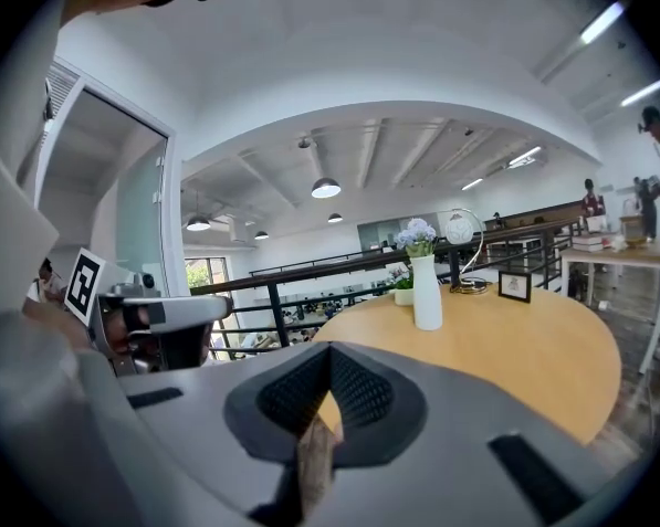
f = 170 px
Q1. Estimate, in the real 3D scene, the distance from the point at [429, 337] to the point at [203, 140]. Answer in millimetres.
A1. 1887

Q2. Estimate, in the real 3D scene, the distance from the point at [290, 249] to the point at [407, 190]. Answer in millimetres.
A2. 4793

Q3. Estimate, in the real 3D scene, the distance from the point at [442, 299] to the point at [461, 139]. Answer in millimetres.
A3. 4644

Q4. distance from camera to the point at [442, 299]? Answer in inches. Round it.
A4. 24

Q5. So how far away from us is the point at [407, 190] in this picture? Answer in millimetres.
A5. 5402

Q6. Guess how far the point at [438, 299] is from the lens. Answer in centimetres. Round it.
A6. 42

